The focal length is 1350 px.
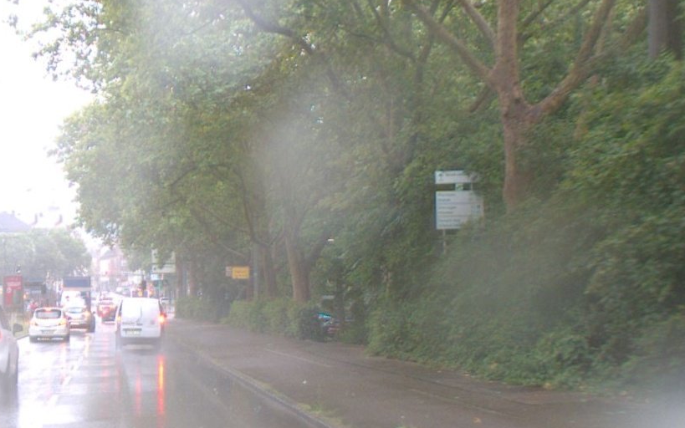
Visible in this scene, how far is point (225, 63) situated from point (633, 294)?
31.1 metres

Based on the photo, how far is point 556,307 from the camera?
2275 centimetres

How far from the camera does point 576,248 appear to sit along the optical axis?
21029mm

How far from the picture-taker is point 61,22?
164ft

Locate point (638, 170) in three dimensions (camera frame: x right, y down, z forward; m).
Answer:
(3.68, -0.51, 17.59)

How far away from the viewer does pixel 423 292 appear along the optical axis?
32.9 m

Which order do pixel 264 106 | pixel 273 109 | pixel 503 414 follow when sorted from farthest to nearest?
pixel 273 109, pixel 264 106, pixel 503 414

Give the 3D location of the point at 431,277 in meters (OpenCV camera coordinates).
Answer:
(1.97, 1.39, 30.93)

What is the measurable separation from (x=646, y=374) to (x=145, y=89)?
23240mm

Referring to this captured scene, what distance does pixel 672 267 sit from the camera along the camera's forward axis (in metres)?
17.4

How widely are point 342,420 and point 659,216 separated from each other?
4438 mm

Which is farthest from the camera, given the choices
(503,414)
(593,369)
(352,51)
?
(352,51)

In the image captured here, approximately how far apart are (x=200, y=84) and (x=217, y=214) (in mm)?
31687

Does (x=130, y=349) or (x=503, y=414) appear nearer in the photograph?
(x=503, y=414)

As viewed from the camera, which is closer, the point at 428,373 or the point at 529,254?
the point at 529,254

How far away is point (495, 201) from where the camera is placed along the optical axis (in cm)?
2779

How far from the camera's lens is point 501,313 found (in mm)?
25880

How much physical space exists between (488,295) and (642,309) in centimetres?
830

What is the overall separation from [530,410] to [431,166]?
12.9m

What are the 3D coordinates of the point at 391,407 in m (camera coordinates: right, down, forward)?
(0.67, 2.56, 18.81)

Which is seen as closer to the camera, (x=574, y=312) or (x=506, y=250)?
(x=574, y=312)

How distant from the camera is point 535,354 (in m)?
23.0

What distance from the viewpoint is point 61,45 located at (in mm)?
51148
